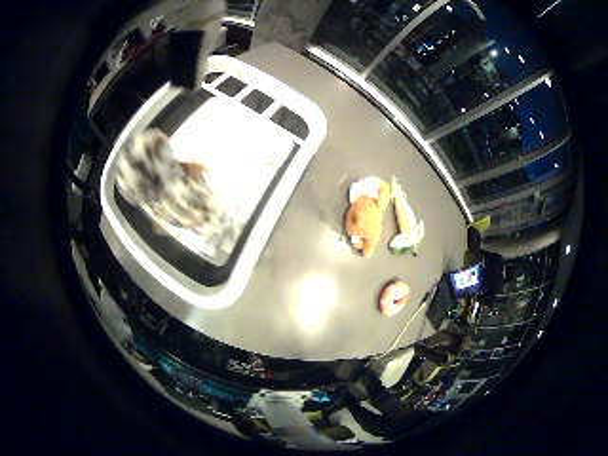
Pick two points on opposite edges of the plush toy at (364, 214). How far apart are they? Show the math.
Real size ≈ 18.7 cm
Opposite edges: (356, 247), (374, 177)
Apparent size = sqrt((374 - 356)^2 + (247 - 177)^2) = 72 px
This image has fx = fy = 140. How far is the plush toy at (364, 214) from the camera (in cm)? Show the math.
Distance from the camera = focal length * real size / apparent size = 140 * 18.7 / 72 = 36.4 cm
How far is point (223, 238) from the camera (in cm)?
21.9
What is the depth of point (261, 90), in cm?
23.4
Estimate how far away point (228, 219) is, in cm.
22.8
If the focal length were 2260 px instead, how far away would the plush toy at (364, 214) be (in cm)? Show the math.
Distance from the camera = focal length * real size / apparent size = 2260 * 18.7 / 72 = 587.0 cm
